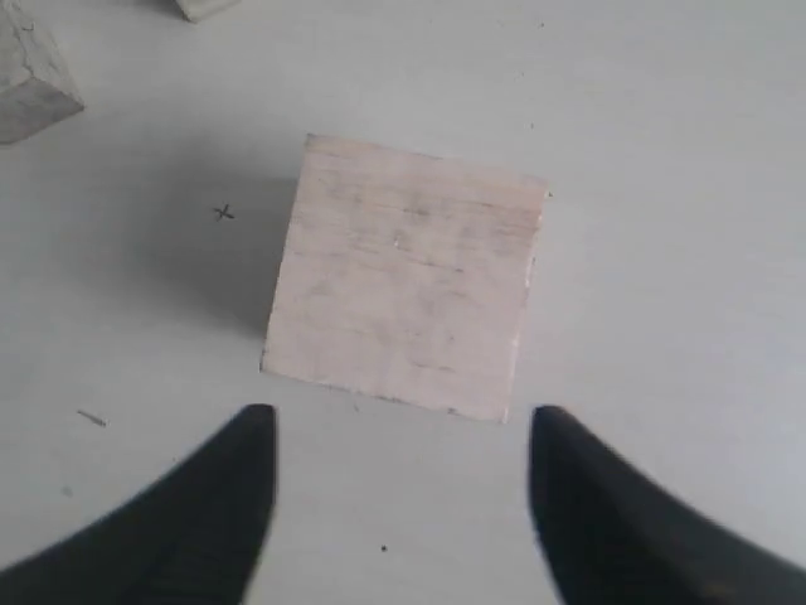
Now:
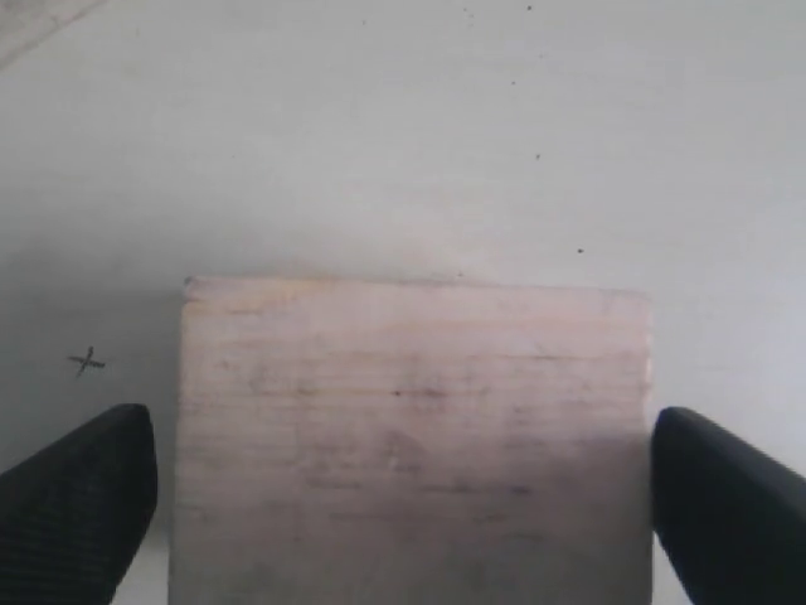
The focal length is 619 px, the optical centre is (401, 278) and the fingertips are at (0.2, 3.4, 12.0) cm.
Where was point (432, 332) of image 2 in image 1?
[428, 182]
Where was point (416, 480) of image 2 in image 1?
[406, 255]
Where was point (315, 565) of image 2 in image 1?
[349, 288]
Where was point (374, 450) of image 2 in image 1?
[387, 236]
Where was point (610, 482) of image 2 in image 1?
[507, 274]
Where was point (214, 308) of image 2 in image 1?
[319, 150]
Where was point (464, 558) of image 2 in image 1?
[424, 299]
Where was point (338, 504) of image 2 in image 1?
[365, 260]
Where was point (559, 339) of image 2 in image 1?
[494, 196]
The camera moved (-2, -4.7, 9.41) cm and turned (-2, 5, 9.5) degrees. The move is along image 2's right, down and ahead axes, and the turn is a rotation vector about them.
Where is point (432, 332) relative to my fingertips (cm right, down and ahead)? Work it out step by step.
Match in image 1: (428, 182)
Lens distortion: small
Without the rotation = (428, 182) rotated by (2, -5, -9.5) degrees = (356, 161)
Disparity in y = 161 − 332 = -171 px
Pixels from centre = 161 − 278 = -117 px
Depth = (focal length × move down − pixels from centre × move ahead) ÷ disparity = (619 × (-4.7) − (-117) × 9.41) ÷ (-171) = (-2909.3 − (-1100.97)) ÷ (-171) = -1808.33 ÷ (-171) = 10.6 cm
Right of the camera = (x − centre x) × depth ÷ focal length = (432 − 401) × 10.6 ÷ 619 = 0.5 cm
Down from the camera = (y − centre y) × depth ÷ focal length = (332 − 278) × 10.6 ÷ 619 = 0.9 cm
Offset = (right, down, depth) − fingertips = (0.5, 0.9, 10.6) − (0.2, 3.4, 12.0) = (0.3, -2.5, -1.4) cm
Would the fingertips close on that exact spot? no
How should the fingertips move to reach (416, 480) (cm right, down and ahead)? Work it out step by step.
Match in image 1: (406, 255)
Lens distortion: small
Without the rotation = (406, 255) rotated by (2, -5, -9.5) degrees = (346, 237)
Disparity in y = 237 − 480 = -243 px
Pixels from centre = 237 − 278 = -41 px
Depth = (focal length × move down − pixels from centre × move ahead) ÷ disparity = (619 × (-4.7) − (-41) × 9.41) ÷ (-243) = (-2909.3 − (-385.81)) ÷ (-243) = -2523.49 ÷ (-243) = 10.4 cm
Right of the camera = (x − centre x) × depth ÷ focal length = (416 − 401) × 10.4 ÷ 619 = 0.3 cm
Down from the camera = (y − centre y) × depth ÷ focal length = (480 − 278) × 10.4 ÷ 619 = 3.4 cm
Offset = (right, down, depth) − fingertips = (0.3, 3.4, 10.4) − (0.2, 3.4, 12.0) = (0.1, 0.0, -1.6) cm
Would the fingertips close on that exact spot? yes
